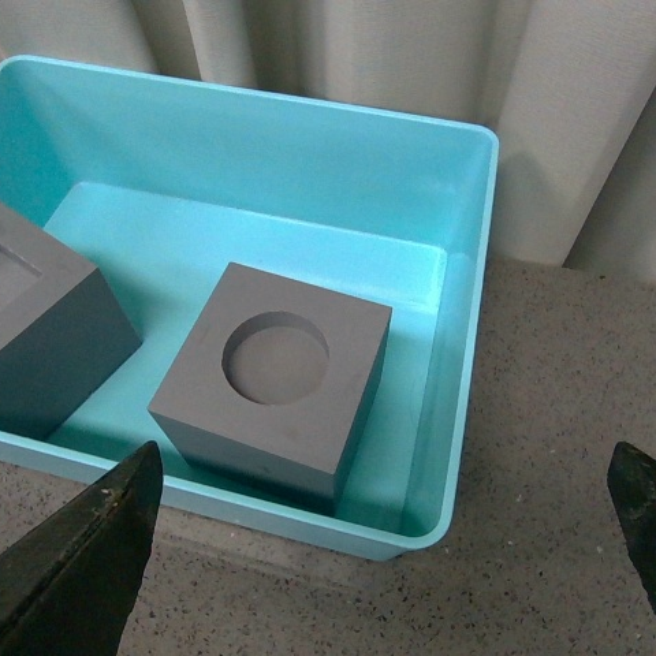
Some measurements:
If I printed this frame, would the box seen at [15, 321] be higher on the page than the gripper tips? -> Yes.
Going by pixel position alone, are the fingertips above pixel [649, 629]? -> Yes.
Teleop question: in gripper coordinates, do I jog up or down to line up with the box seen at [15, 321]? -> To aim directly at the box seen at [15, 321], the end effector must shift, in its own frame, down.
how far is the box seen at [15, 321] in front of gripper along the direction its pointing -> The forward offset of the box seen at [15, 321] from the gripper's fingertips along the approach axis is 15.8 cm.
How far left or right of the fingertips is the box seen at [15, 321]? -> The left-right offset of the box seen at [15, 321] with respect to the end effector is 16.4 cm left.
